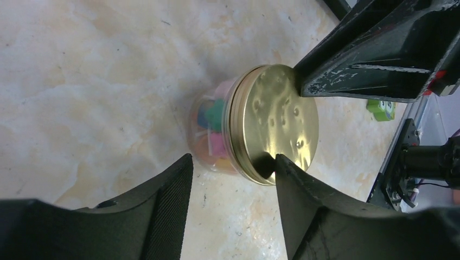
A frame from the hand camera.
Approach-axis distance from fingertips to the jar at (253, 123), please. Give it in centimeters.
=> Around 1.3 cm
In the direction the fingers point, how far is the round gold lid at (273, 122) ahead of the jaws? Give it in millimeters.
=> Around 21 mm
